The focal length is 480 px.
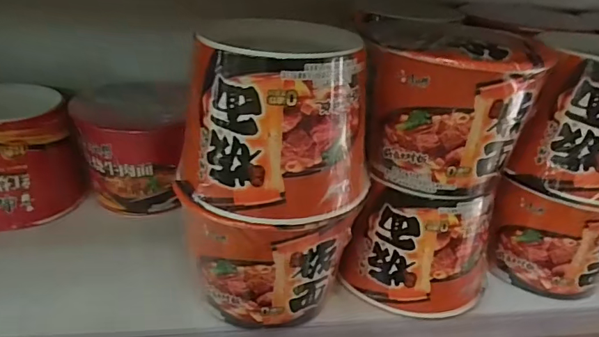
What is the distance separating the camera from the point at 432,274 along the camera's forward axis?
393 millimetres

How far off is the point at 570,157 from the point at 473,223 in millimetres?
90

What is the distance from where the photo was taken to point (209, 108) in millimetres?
307

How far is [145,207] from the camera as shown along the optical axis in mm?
502

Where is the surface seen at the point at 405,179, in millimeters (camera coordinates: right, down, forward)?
(81, 9, 371)

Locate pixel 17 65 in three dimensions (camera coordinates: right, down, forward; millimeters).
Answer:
(-385, -140, 661)

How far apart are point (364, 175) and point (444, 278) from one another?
0.120m

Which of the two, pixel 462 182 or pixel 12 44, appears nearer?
pixel 462 182

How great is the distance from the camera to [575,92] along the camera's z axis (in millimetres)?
368

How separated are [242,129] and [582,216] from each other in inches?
11.31

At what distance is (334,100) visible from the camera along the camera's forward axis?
30.3 centimetres

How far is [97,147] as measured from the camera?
1.514ft

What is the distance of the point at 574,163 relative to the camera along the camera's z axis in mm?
378

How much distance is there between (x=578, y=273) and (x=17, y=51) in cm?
72.9

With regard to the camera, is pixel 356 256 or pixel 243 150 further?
pixel 356 256

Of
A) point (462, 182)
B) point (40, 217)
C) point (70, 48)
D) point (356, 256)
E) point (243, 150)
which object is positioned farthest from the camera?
point (70, 48)

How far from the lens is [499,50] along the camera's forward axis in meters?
0.342

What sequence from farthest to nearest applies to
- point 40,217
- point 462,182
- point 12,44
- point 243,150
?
point 12,44 → point 40,217 → point 462,182 → point 243,150

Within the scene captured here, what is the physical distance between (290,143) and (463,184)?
0.145 meters

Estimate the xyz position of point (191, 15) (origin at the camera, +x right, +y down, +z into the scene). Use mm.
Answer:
(-119, -167, 530)

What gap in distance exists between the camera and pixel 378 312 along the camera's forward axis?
408 millimetres

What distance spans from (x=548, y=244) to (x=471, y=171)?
120 mm
